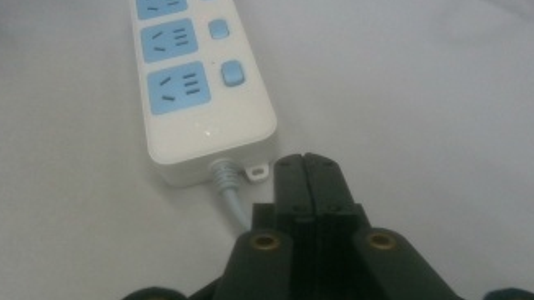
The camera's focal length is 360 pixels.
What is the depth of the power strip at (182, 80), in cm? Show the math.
Physical size ≈ 6.9 cm
Edges: (141, 87), (257, 70)
Size in the image = √((257 - 141)² + (87 - 70)²) = 117 px
Depth = focal length · physical size / size in the image = 360 · 6.9 / 117 = 21.2 cm
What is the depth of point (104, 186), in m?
0.211
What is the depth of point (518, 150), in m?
0.210
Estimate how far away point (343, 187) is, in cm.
9.4
